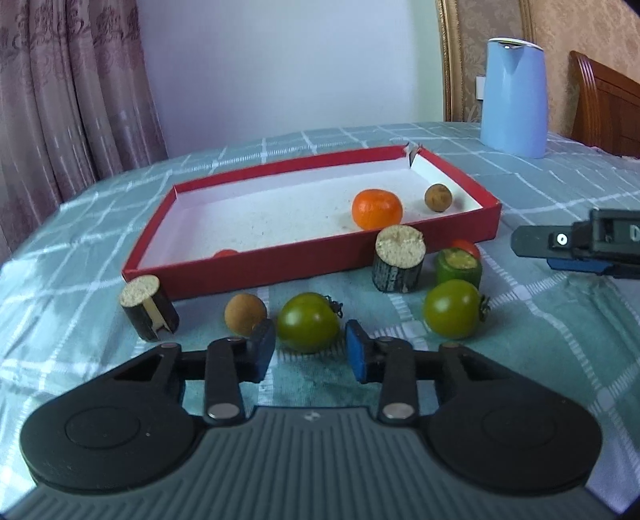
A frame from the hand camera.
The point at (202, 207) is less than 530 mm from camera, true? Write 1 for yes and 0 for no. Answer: 1
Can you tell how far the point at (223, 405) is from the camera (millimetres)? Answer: It's about 62 mm away.
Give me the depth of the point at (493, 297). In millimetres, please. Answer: Roughly 176 mm from the viewpoint.
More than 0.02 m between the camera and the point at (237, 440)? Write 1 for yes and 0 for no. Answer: 1
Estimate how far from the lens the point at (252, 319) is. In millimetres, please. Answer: Its depth is about 171 mm.
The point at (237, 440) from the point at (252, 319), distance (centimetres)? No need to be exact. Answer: About 12 cm apart.
